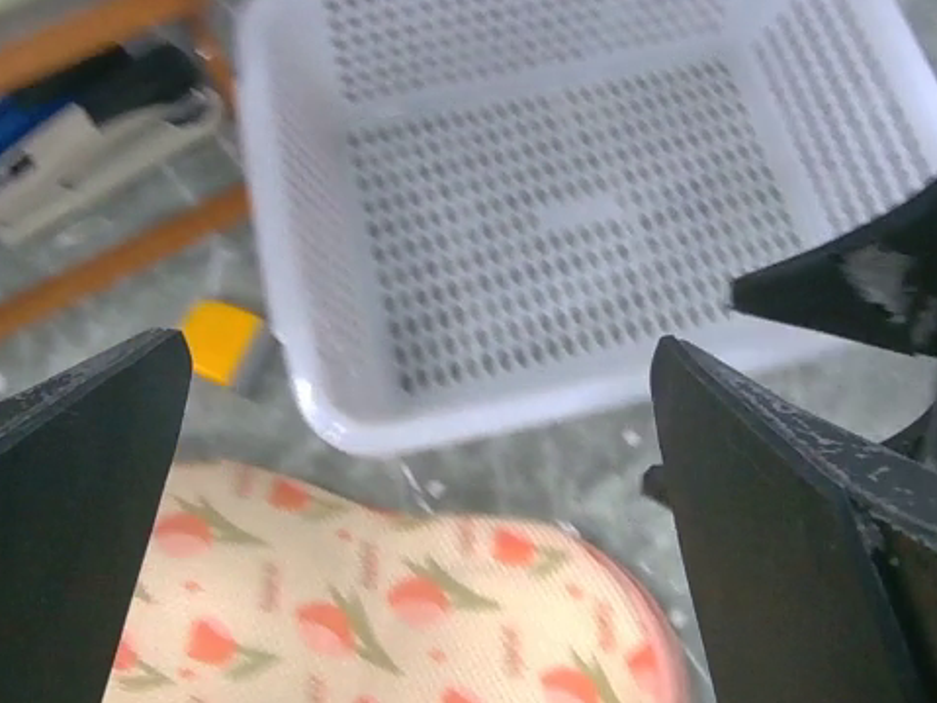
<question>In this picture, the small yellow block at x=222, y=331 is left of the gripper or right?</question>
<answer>It's left for the small yellow block at x=222, y=331.</answer>
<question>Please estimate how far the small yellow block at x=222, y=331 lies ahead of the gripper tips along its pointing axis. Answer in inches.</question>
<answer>7.1in or so.</answer>
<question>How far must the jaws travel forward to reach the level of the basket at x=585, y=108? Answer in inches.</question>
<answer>About 13.3in.</answer>
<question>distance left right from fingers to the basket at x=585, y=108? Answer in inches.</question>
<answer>About 3.5in to the right, I think.</answer>
